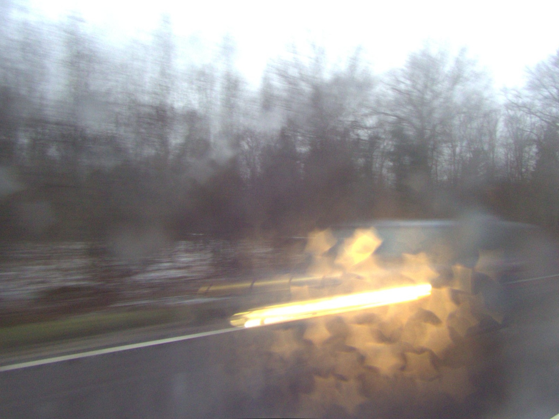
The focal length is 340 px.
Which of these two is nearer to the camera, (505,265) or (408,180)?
(505,265)

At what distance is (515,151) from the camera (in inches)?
1021

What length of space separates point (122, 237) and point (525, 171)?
2742cm

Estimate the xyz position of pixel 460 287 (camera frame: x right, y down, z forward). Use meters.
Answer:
(1.98, 0.82, 3.75)

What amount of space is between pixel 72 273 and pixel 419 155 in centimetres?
1779

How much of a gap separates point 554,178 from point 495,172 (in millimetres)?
4961

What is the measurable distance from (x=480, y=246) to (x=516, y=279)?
0.83 m

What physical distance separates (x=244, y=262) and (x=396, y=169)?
1269 centimetres

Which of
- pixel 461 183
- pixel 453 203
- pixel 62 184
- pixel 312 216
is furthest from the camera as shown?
pixel 453 203

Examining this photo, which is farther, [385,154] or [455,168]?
[385,154]

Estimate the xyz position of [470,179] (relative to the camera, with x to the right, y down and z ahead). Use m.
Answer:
(12.35, -1.84, 22.25)

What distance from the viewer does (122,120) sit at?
389 inches

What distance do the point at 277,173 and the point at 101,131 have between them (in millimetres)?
5456

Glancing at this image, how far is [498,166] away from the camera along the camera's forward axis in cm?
2216

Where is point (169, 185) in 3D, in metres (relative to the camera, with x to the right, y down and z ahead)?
(-3.30, -0.69, 10.38)

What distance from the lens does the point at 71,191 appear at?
10.5 meters

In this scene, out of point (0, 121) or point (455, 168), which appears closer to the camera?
point (0, 121)

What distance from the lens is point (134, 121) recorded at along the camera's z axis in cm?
982

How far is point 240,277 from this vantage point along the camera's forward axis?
12748 mm

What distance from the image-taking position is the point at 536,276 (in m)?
4.57

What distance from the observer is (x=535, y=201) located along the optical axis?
2095 cm

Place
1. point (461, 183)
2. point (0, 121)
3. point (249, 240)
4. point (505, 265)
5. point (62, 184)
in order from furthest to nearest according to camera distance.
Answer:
point (461, 183) > point (249, 240) > point (62, 184) > point (0, 121) > point (505, 265)

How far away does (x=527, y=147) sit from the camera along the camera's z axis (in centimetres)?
2893
